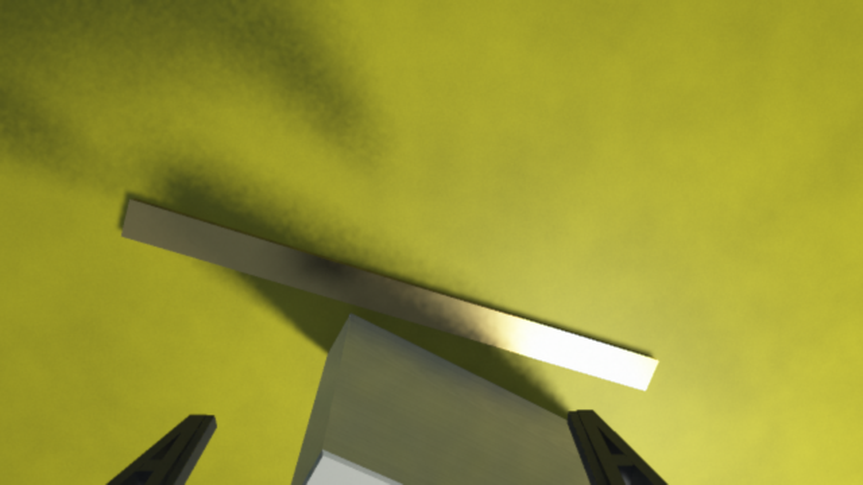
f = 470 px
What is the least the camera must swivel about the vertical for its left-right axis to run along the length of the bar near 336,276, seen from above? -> Around 19 degrees.
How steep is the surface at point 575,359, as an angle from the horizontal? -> Around 0 degrees.
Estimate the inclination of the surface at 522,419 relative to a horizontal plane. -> Around 90 degrees.
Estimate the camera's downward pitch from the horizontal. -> Around 77 degrees.
